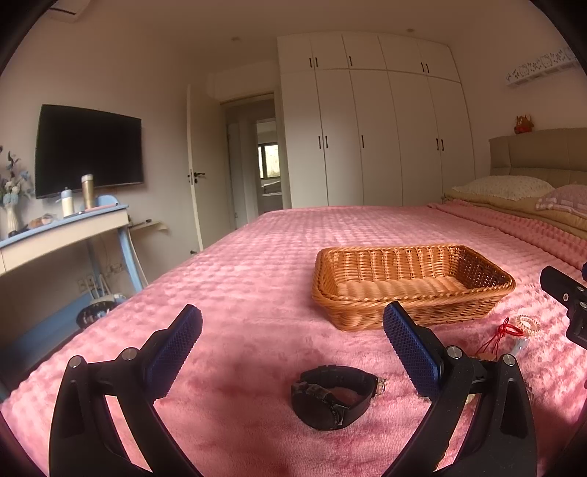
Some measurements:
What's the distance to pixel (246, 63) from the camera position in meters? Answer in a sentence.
Pixel (246, 63) is at a depth of 2.28 meters.
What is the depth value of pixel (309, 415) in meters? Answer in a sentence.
The camera is separated from pixel (309, 415) by 0.14 meters.
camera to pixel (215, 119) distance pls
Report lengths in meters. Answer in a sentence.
The depth of pixel (215, 119) is 2.51 meters.
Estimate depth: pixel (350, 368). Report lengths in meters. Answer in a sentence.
Along the camera's viewing axis, pixel (350, 368) is 0.18 meters out.
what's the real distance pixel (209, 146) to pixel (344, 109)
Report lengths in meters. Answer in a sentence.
Taking depth into account, pixel (209, 146) and pixel (344, 109) are 1.59 meters apart.
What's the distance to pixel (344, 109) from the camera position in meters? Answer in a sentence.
The estimated depth of pixel (344, 109) from the camera is 1.90 meters.
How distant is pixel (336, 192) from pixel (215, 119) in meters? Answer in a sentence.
Taking depth into account, pixel (215, 119) and pixel (336, 192) are 1.86 meters apart.
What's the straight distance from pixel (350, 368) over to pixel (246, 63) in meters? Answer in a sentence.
Pixel (350, 368) and pixel (246, 63) are 3.35 meters apart.
